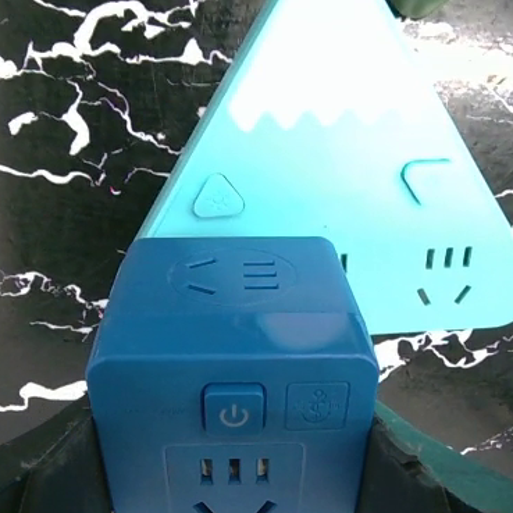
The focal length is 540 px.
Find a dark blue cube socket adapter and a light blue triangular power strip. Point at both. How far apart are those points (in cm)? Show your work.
Dark blue cube socket adapter: at (232, 373), depth ~ 10.6 cm
Light blue triangular power strip: at (324, 136), depth ~ 16.1 cm
Difference in the image plane ~ 7.2 cm
Depth difference = 16.1 - 10.6 = 5.5 cm
Distance = sqrt(difference in the image plane**2 + depth difference**2) = sqrt(7.2**2 + 5.5**2) = 9.1 cm
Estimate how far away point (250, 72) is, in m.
0.152
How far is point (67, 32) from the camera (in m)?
0.188
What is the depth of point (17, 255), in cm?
21.4
